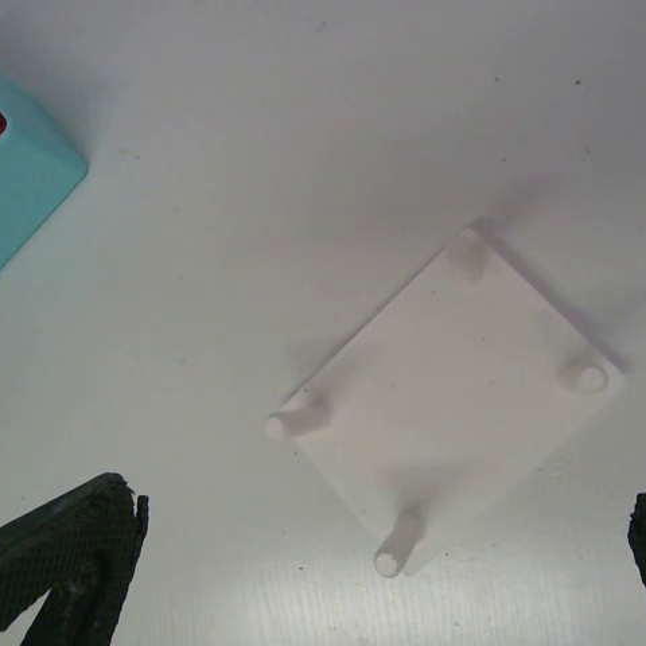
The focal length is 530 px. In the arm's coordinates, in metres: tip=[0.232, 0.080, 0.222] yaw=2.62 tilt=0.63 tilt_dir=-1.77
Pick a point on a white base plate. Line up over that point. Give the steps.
White base plate: pixel (447, 400)
Where the gripper would land: (464, 431)
Offset right in the image ≈ -0.009 m
Offset up in the image ≈ 0.017 m
Image right, in the arm's axes = (cos(yaw), sin(yaw)) = (cos(2.62), sin(2.62)) = (-0.867, 0.498)
Image up, in the arm's axes = (-sin(yaw), cos(yaw)) = (-0.498, -0.867)
Move = offset right × image right + offset up × image up = -0.009 × (-0.867, 0.498) + 0.017 × (-0.498, -0.867) = (-0.001, -0.019) m
Goal = tip + move = (0.232, 0.080) + (-0.001, -0.019) = (0.231, 0.061) m
Distance to move = √((-0.001)² + (-0.019)²) = 0.019 m
Lined up before moving (within 0.02 m)? 0.019 < 0.02, so yes
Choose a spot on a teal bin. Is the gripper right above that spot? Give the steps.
Teal bin: pixel (19, 181)
Where the gripper would land: (464, 431)
Offset right in the image ≈ -0.281 m
Offset up in the image ≈ 0.162 m
Image right, in the arm's axes = (cos(yaw), sin(yaw)) = (cos(2.62), sin(2.62)) = (-0.867, 0.498)
Image up, in the arm's axes = (-sin(yaw), cos(yaw)) = (-0.498, -0.867)
Move = offset right × image right + offset up × image up = -0.281 × (-0.867, 0.498) + 0.162 × (-0.498, -0.867) = (0.163, -0.280) m
Goal = tip + move = (0.232, 0.080) + (0.163, -0.280) = (0.395, -0.200) m
Distance to move = √(0.163² + (-0.280)²) = 0.324 m
Lined up (within 0.02 m)? 0.324 ≥ 0.02, so no
